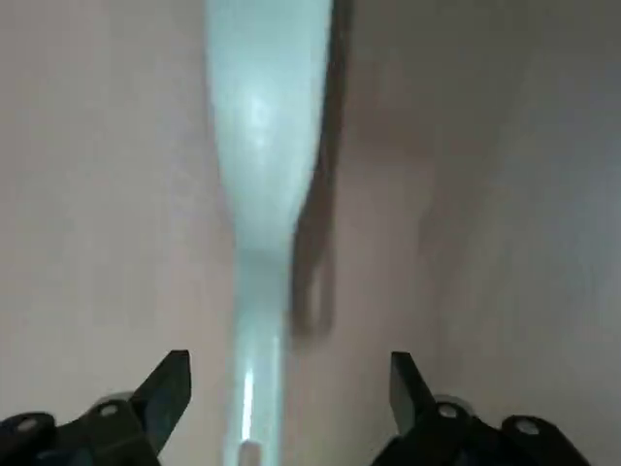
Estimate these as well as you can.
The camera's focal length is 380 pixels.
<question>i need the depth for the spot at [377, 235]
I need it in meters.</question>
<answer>roughly 0.196 m</answer>
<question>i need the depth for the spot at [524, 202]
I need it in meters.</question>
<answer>roughly 0.185 m</answer>
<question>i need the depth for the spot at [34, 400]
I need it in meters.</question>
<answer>roughly 0.259 m</answer>
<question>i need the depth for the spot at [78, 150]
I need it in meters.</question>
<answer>roughly 0.183 m</answer>
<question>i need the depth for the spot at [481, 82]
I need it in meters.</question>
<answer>roughly 0.163 m</answer>
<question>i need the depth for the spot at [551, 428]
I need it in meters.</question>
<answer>roughly 0.091 m</answer>
